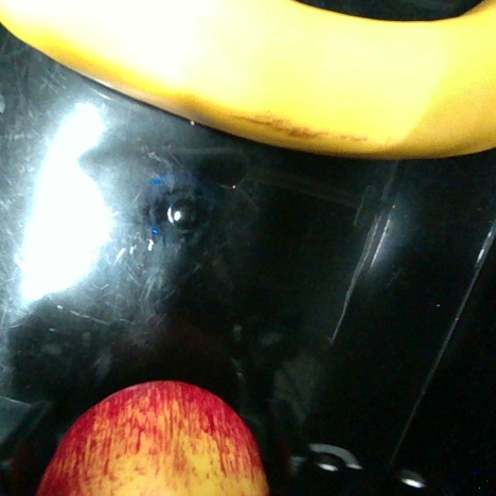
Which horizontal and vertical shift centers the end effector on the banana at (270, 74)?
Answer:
Approximately 30 millimetres to the right and 112 millimetres up.
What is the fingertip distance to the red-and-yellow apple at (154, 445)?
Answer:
Something like 63 millimetres.
